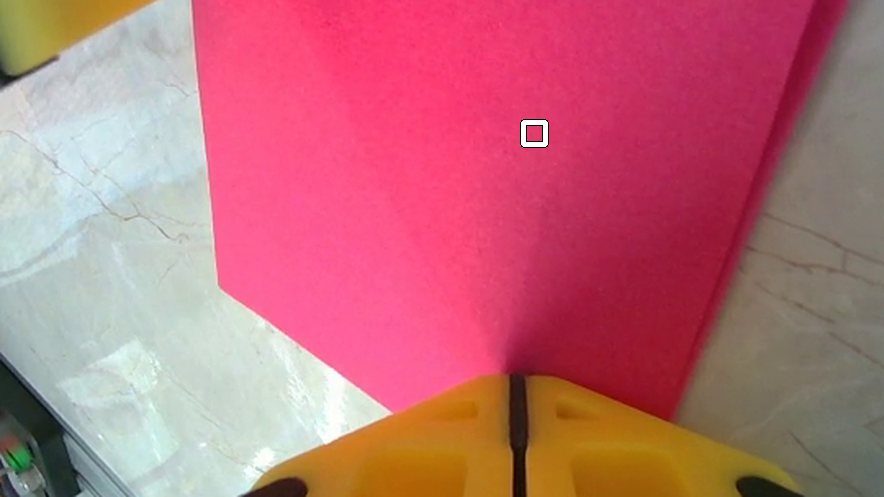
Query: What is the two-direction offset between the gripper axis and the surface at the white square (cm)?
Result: right: 0.1, up: 4.3
